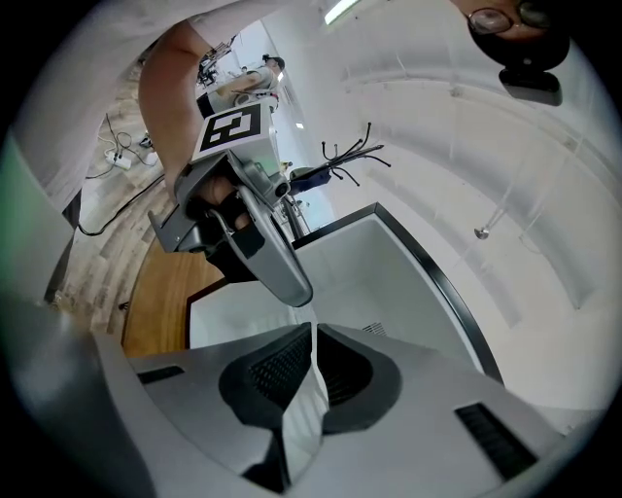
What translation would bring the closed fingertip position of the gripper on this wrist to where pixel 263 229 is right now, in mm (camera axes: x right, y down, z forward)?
(-35, -69, 13)

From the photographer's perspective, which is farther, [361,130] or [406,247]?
[361,130]

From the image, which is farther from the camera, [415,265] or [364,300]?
[364,300]

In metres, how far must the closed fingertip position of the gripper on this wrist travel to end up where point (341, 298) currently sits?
0.314

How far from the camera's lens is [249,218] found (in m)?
0.124

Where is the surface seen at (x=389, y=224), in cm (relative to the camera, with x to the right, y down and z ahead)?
(12.9, -4.1, 23.3)

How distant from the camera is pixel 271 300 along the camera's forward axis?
1.176 ft

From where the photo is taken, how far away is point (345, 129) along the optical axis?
350.2 centimetres

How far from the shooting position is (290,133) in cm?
358.1

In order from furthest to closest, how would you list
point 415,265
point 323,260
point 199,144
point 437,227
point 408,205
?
1. point 408,205
2. point 437,227
3. point 323,260
4. point 415,265
5. point 199,144

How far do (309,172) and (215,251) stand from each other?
0.890 metres

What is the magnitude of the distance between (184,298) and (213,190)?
0.358m

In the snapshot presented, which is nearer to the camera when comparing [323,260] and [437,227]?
[323,260]

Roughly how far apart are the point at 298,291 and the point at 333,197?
16.277 ft

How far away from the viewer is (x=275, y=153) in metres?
0.130

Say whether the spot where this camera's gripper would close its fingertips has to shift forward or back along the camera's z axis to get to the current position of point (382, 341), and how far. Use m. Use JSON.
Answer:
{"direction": "back", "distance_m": 0.052}

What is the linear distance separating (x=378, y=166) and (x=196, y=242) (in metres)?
4.584

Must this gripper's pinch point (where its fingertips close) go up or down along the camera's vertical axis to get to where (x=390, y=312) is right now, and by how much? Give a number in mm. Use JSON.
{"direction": "down", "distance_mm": 110}

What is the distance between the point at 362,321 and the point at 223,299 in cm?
34.5

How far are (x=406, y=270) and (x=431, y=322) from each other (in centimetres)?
9.6

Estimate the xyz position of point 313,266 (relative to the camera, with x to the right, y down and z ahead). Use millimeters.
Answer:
(0, 38, 296)

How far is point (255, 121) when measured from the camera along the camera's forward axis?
11.3 centimetres

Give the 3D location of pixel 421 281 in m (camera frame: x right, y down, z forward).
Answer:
(0.162, 0.050, 0.189)

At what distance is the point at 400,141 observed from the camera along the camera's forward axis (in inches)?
105.71

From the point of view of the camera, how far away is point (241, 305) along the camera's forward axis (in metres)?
0.330

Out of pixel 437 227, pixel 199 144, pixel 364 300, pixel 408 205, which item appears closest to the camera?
pixel 199 144

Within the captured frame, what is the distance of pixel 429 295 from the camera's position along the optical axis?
0.179 meters
